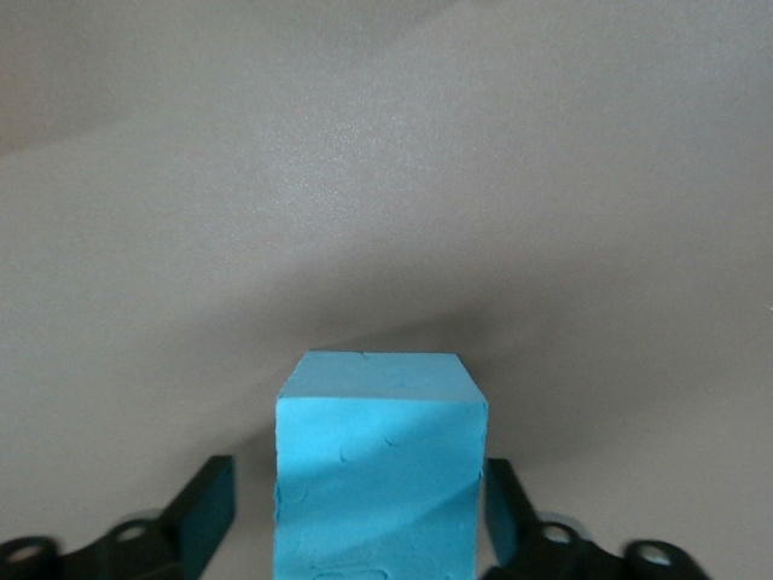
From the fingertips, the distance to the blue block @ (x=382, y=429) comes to 0.042 m.
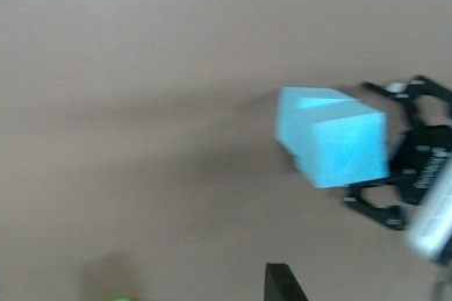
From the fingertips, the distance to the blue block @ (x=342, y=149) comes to 0.278 m.
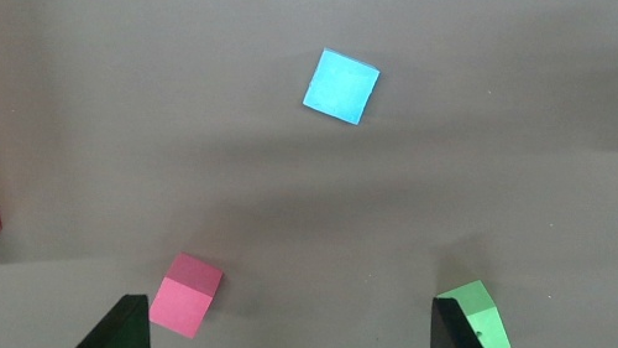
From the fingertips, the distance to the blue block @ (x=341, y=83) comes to 0.340 m.
